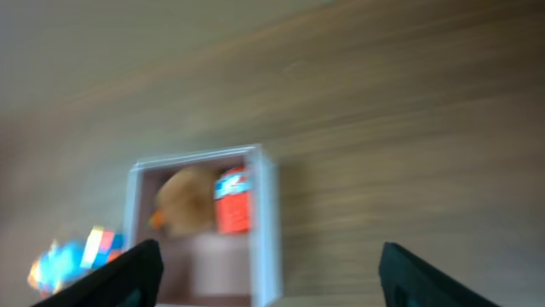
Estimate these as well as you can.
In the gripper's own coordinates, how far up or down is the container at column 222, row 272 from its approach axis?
27.0 centimeters down
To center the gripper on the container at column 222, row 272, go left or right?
Left
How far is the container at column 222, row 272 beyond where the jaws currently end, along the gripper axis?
23.5 centimeters
